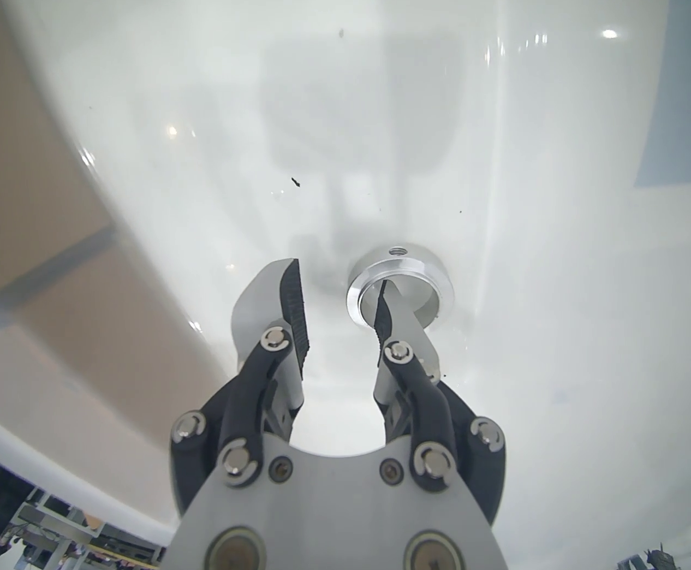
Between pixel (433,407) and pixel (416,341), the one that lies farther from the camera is pixel (416,341).
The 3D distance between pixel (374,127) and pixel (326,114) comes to 18 millimetres.
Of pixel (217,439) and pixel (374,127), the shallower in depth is pixel (217,439).
